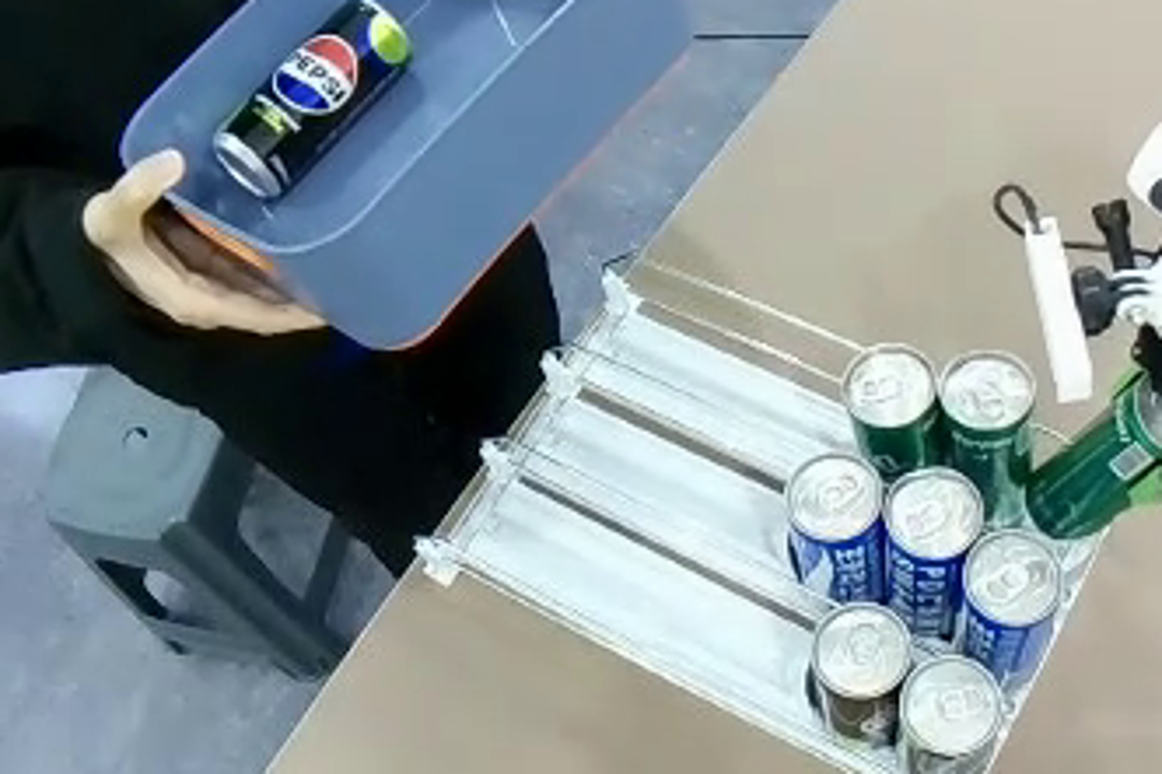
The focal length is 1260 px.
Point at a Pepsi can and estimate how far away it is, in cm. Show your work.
Pixel: (834, 502)
Opposite edges: (790, 531), (881, 525)
Span in pixels = √((881 - 790)² + (531 - 525)²) = 91 px
Physical span ≈ 4.7 cm
Depth = focal length × physical span / span in pixels = 1260 × 4.7 / 91 = 65.1 cm
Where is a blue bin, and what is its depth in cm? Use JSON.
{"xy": [547, 57], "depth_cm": 56.2}
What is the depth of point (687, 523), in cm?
80.5
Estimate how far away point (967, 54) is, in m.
0.94
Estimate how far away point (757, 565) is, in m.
0.79
